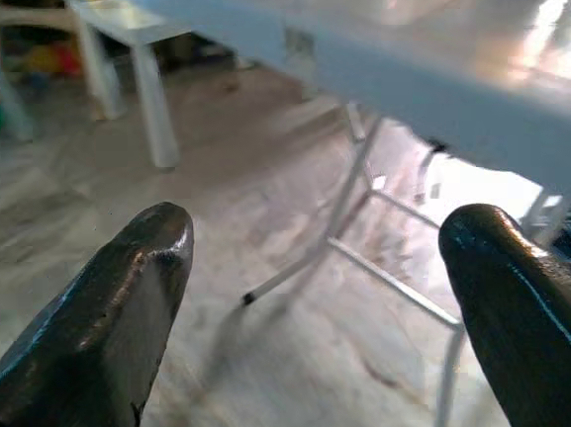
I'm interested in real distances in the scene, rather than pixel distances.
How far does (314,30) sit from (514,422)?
0.26m

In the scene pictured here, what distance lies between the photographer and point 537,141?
0.674 ft

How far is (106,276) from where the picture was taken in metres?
0.07

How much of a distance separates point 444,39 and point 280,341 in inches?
30.37

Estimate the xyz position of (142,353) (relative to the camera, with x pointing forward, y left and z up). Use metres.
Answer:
(0.072, 0.025, -0.025)

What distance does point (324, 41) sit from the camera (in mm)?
270

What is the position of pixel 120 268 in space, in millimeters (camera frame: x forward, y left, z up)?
(69, 28, -9)

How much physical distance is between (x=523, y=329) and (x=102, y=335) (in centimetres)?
6.9

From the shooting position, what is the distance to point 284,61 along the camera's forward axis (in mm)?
304

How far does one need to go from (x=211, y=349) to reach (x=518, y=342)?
0.90m

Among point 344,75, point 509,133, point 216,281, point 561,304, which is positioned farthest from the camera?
point 216,281

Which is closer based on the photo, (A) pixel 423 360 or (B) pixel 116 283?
(B) pixel 116 283

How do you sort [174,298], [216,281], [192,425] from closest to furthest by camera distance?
[174,298], [192,425], [216,281]

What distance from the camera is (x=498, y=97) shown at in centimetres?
21.1

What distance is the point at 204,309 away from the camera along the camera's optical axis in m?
0.97

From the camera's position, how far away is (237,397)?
834mm

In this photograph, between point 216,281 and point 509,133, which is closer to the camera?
point 509,133

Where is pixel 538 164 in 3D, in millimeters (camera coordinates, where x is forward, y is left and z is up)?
(209, -132, 25)

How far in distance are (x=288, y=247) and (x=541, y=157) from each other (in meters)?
0.91

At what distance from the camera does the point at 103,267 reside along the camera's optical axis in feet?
0.22

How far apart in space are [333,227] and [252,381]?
372mm

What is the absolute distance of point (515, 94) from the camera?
208mm
